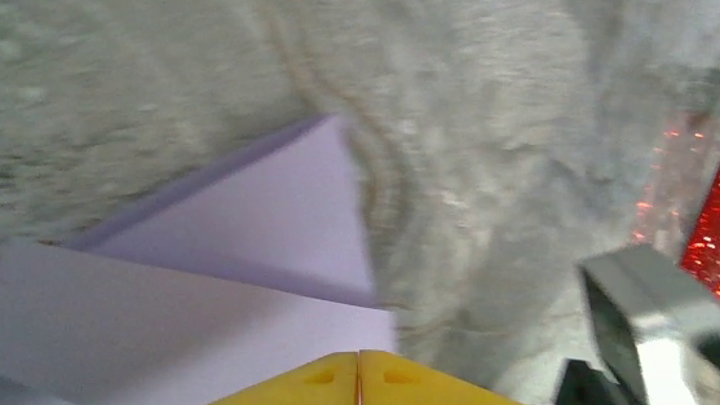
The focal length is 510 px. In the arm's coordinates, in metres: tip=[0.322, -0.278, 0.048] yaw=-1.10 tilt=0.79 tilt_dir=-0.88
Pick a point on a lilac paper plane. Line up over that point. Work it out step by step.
Lilac paper plane: at (266, 218)
Spot straight below the gripper: (259, 314)
Error right in the image: about 0.005 m
Error up in the image: about 0.022 m
Image right, in the arm's axes = (cos(yaw), sin(yaw)) = (cos(-1.10), sin(-1.10)) = (0.454, -0.891)
Image up, in the arm's axes = (-sin(yaw), cos(yaw)) = (0.891, 0.454)
Move = error right * image right + error up * image up = 0.005 * (0.454, -0.891) + 0.022 * (0.891, 0.454) = (0.022, 0.006) m
Goal = tip + move = (0.322, -0.278) + (0.022, 0.006) = (0.344, -0.272) m
Distance to move = sqrt(0.022^2 + 0.006^2) = 0.023 m
Lined up before the move (within 0.02 m)? 0.023 >= 0.02, so no
